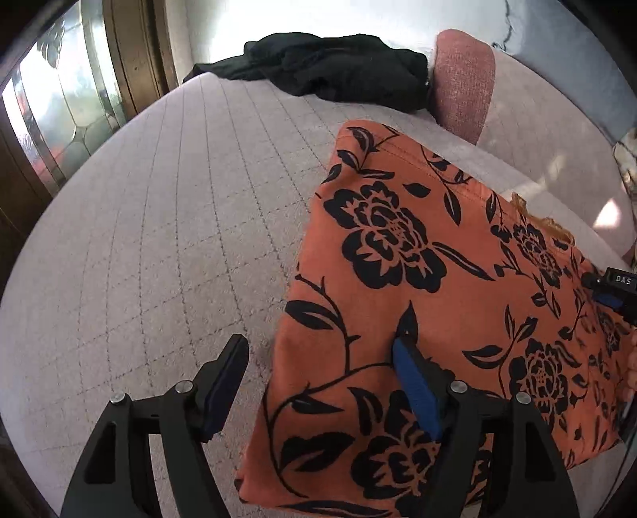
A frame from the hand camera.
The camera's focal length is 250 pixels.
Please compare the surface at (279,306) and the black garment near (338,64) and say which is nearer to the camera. surface at (279,306)
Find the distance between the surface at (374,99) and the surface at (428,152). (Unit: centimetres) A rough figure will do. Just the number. 17
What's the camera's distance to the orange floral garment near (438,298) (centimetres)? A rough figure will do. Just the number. 12
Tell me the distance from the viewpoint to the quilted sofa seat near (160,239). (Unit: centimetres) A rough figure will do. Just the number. 16
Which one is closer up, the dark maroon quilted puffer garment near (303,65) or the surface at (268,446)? not found
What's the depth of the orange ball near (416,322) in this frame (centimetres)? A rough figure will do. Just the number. not in this picture
